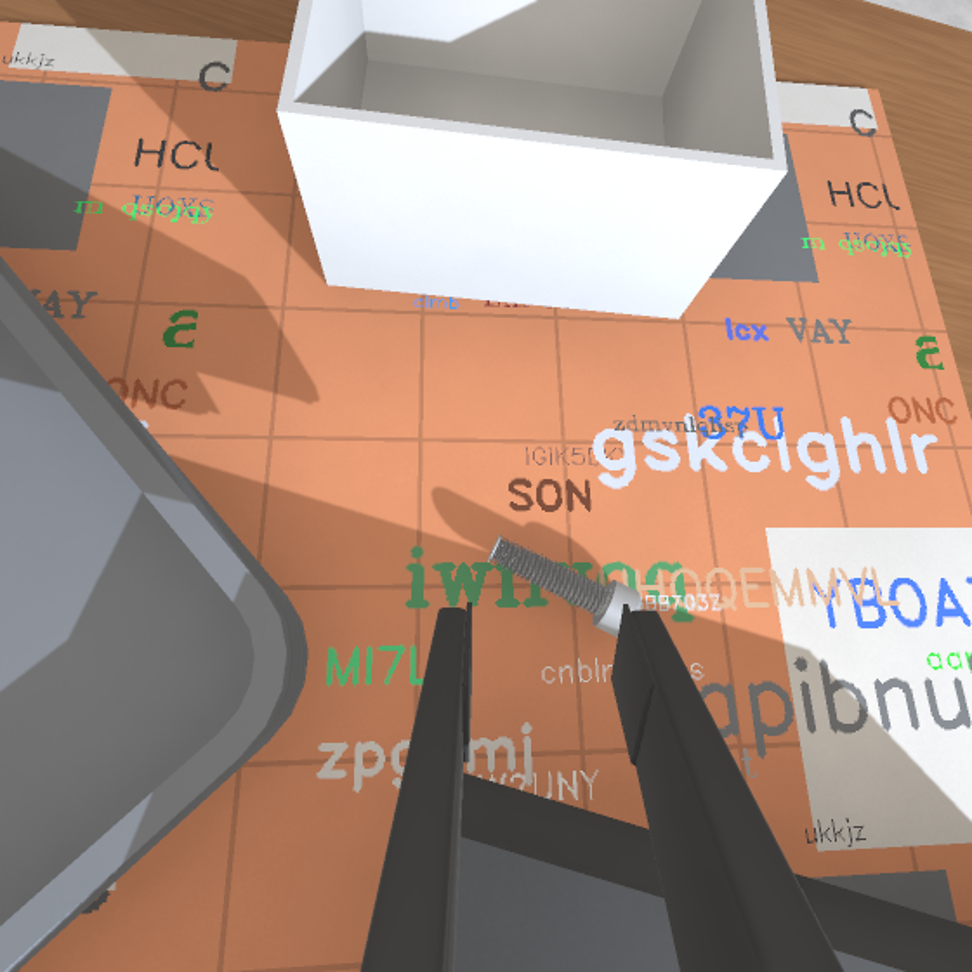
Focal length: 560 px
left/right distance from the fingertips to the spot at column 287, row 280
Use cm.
Close to 6.9 centimeters left.
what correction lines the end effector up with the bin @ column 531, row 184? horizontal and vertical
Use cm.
Move 0.0 centimeters left and 6.7 centimeters up.
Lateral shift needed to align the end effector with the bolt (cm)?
Roughly 1.0 centimeters right for the bolt.
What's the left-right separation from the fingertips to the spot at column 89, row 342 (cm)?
Roughly 11.9 centimeters left for the spot at column 89, row 342.
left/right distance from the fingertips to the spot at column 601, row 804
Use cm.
About 1.7 centimeters right, I think.
